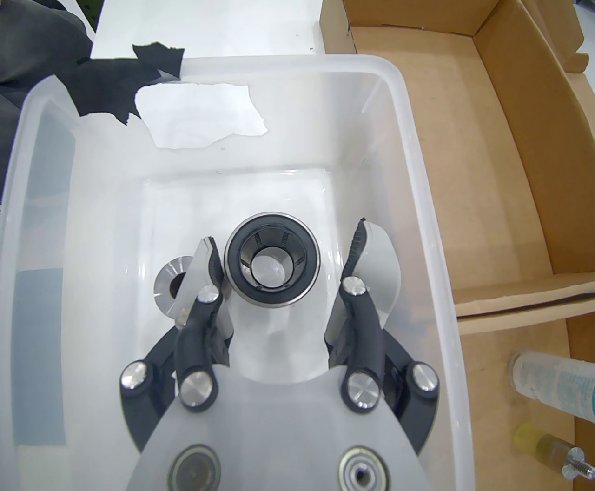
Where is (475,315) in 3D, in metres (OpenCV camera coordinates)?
(0.111, 0.048, 0.127)

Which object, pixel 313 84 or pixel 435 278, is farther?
pixel 313 84

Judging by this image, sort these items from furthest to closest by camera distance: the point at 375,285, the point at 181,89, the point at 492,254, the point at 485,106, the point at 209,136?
the point at 485,106
the point at 492,254
the point at 209,136
the point at 181,89
the point at 375,285

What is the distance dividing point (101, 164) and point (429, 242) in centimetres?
21.3

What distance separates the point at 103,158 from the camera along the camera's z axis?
0.500ft

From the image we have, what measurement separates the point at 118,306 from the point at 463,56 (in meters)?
0.454

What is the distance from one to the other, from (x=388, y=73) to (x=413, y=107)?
0.487 ft

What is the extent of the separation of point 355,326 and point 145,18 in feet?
1.259

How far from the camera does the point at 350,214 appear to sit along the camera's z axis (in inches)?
7.22

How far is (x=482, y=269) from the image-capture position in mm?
198

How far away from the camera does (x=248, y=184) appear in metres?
0.203

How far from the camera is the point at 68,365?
15.3 cm

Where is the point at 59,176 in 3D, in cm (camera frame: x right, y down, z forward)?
(-14.7, -3.8, 13.3)

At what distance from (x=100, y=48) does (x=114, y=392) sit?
13.70 inches

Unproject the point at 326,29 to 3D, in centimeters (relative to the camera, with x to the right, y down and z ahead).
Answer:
(3.8, -22.0, 22.5)

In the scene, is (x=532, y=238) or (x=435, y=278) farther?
(x=532, y=238)

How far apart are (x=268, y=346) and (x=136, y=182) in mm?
181

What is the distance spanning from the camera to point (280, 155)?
18.8 centimetres

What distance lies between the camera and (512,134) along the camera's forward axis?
0.230 meters

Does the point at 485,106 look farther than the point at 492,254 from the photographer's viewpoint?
Yes

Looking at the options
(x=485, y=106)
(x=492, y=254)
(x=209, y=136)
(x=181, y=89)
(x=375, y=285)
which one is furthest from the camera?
(x=485, y=106)

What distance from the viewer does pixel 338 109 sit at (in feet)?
0.468

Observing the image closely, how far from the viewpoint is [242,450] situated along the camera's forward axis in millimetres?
47
